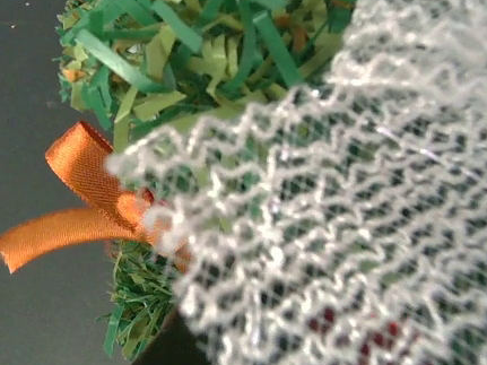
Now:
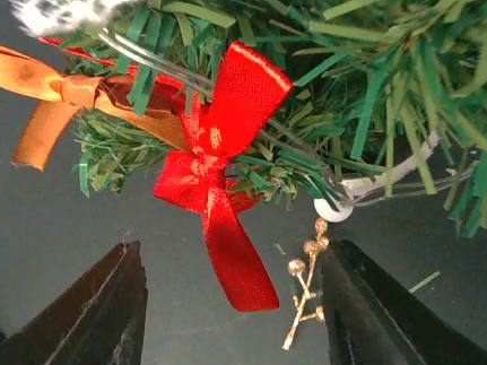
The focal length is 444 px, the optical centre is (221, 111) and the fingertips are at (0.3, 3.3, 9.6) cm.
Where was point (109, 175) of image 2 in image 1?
[143, 340]
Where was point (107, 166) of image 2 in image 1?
[142, 327]
